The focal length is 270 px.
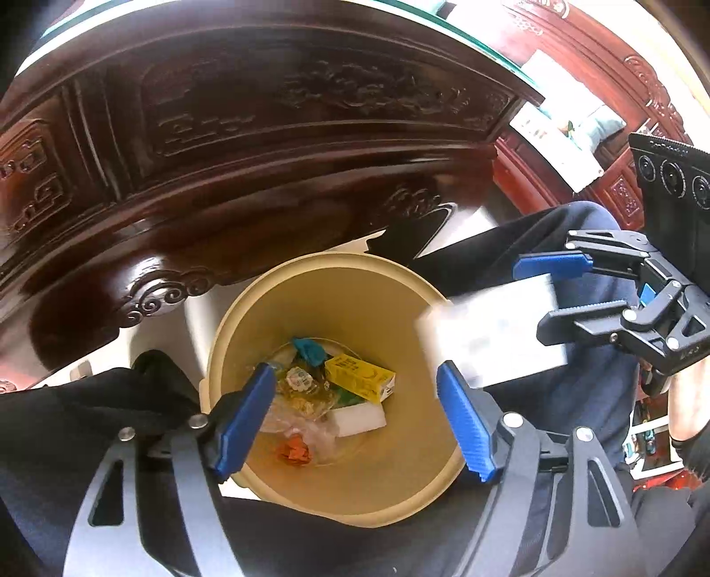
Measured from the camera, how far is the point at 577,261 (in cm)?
12.9

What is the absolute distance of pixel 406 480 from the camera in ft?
0.83

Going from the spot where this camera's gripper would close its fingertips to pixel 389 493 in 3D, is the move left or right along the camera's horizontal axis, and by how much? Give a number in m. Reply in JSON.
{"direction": "right", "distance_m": 0.035}

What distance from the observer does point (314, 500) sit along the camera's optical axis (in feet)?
0.70

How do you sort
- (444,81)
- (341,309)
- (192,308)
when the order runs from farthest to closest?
(192,308) → (341,309) → (444,81)

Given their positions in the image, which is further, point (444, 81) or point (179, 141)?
point (444, 81)

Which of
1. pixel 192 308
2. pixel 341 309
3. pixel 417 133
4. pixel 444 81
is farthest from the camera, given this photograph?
pixel 192 308

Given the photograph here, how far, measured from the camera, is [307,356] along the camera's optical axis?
45.1 centimetres

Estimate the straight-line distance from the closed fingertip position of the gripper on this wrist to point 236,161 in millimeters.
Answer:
157

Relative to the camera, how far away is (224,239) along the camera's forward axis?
20.4 centimetres

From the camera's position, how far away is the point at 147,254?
0.529 ft

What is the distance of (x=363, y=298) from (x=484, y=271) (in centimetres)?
17.3

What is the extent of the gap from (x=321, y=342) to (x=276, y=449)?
0.20 metres

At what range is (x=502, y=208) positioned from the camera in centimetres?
72.1

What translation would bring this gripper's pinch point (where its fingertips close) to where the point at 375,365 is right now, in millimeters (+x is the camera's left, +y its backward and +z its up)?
(-31, -308, -77)

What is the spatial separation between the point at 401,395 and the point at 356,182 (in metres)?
0.31

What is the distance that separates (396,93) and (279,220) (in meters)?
0.15

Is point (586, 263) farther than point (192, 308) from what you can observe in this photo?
No

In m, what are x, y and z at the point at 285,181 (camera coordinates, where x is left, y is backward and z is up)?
(0.057, -0.201, 0.093)

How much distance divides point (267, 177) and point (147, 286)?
133 mm

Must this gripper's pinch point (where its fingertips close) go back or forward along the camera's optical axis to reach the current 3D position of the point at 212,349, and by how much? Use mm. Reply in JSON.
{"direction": "forward", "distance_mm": 76}

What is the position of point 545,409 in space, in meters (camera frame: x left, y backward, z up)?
(-0.180, -0.199, -0.108)

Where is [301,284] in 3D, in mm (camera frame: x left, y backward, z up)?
(60, -291, 14)

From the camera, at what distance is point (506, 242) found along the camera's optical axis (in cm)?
32.2

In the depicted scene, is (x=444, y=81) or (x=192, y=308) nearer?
(x=444, y=81)

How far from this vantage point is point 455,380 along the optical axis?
0.325 ft

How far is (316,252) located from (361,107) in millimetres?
161
